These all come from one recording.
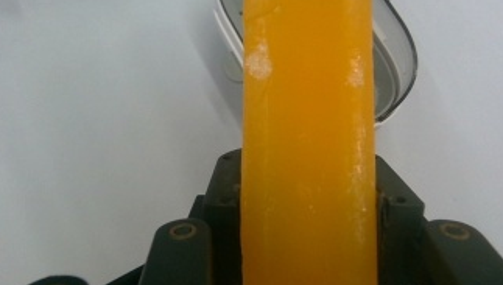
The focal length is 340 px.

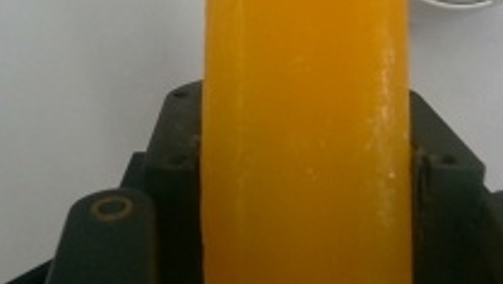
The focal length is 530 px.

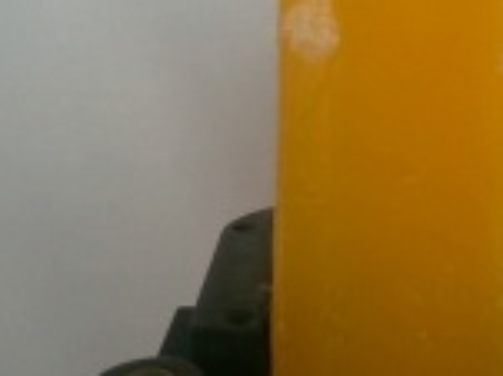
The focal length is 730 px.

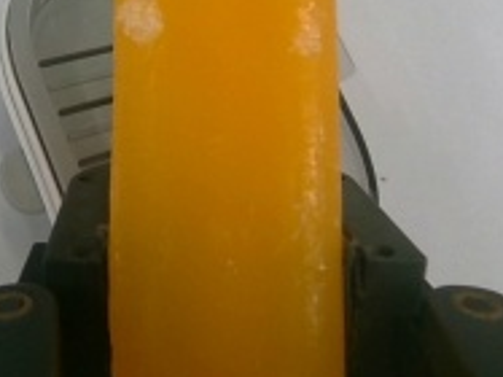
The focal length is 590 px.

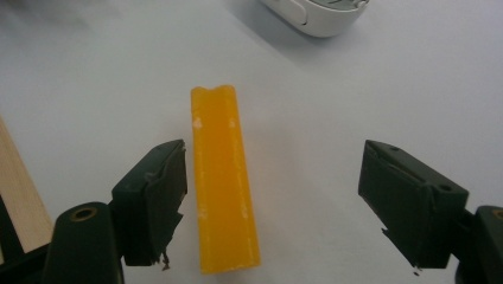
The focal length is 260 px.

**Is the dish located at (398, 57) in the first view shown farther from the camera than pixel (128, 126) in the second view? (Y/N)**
N

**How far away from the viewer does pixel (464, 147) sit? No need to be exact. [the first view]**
9 inches

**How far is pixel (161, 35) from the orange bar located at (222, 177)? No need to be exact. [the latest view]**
8 inches

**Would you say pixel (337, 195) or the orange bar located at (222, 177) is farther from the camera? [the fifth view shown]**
pixel (337, 195)

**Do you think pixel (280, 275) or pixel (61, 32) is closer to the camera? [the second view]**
pixel (280, 275)

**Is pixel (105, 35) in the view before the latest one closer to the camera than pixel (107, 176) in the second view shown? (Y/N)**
Y

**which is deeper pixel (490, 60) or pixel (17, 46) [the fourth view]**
pixel (490, 60)

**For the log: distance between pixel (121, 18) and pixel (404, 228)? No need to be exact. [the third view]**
5 inches

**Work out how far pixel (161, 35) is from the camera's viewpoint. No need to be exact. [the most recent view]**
11 inches

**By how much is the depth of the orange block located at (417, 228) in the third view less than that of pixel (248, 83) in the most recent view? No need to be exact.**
7 inches

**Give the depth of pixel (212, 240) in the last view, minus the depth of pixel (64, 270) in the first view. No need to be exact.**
-3 inches

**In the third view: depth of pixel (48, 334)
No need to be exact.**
6 inches

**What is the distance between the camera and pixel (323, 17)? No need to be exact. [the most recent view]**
9 inches

